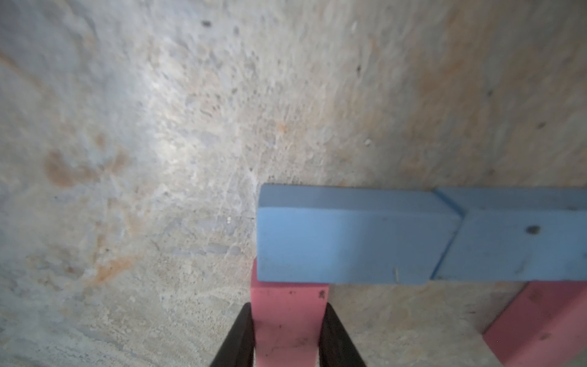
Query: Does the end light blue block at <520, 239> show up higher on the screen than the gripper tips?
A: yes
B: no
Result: A
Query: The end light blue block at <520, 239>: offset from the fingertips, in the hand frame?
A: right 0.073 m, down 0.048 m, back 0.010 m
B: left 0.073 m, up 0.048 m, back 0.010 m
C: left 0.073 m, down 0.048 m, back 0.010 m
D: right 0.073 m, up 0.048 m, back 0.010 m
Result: D
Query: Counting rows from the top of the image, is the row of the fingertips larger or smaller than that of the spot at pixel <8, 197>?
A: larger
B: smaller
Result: A
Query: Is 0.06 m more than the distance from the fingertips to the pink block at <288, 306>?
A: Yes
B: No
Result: A
